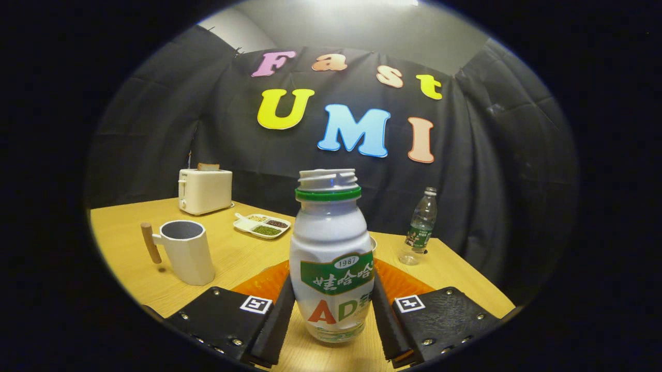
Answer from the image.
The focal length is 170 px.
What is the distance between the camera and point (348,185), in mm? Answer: 93 mm
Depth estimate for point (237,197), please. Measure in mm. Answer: 914 mm
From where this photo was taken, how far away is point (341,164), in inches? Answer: 33.4 in
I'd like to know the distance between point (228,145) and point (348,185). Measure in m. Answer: 1.120 m
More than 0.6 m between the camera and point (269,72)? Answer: yep
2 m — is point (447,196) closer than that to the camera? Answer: yep
